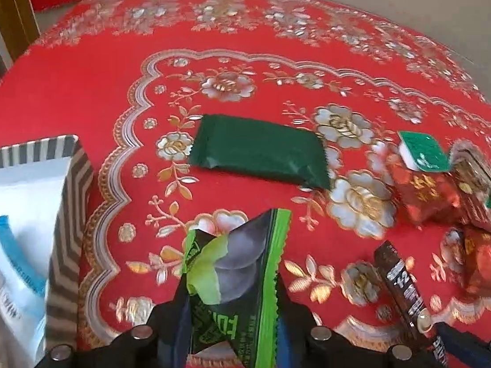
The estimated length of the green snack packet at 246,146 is 9.4 cm.
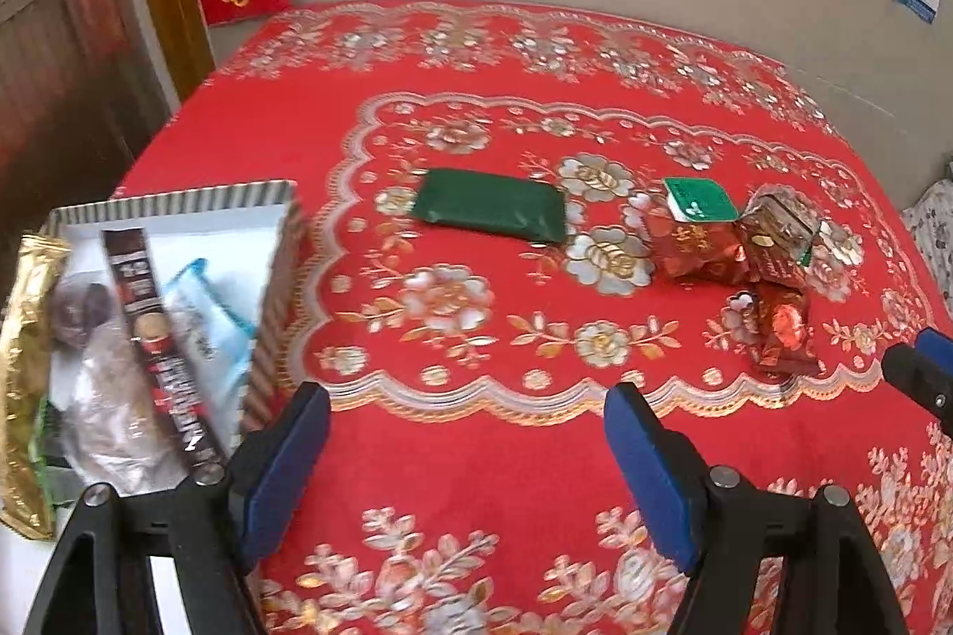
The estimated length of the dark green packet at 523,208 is 9.4 cm.
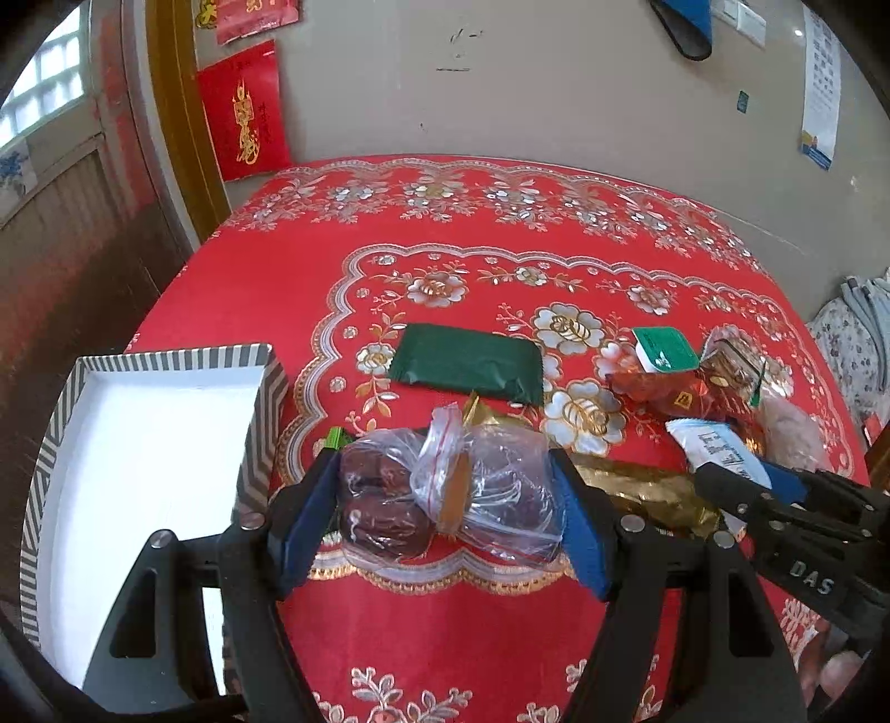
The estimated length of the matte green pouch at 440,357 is 9.4 cm.
